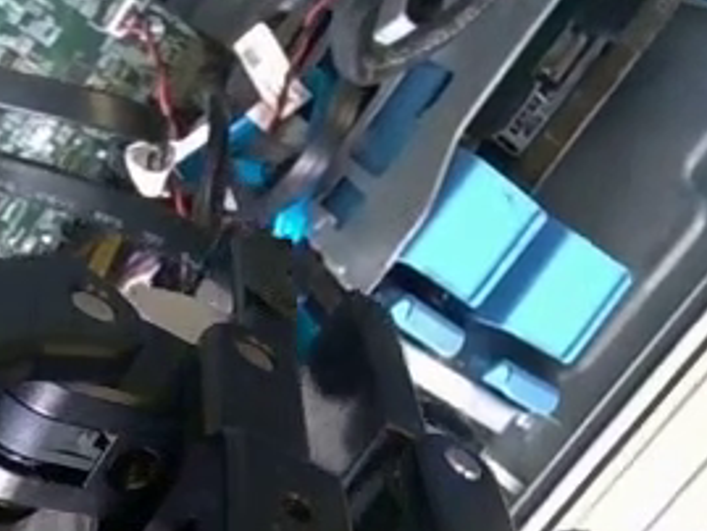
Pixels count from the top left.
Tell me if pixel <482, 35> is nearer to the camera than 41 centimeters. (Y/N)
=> Y.
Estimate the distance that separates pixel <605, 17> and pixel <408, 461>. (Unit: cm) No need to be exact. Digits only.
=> 13
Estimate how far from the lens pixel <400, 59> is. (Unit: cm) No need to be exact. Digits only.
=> 22
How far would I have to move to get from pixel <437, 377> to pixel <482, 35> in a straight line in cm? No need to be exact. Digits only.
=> 8
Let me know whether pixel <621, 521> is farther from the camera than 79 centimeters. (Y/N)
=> N.
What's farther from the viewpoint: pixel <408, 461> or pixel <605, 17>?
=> pixel <605, 17>
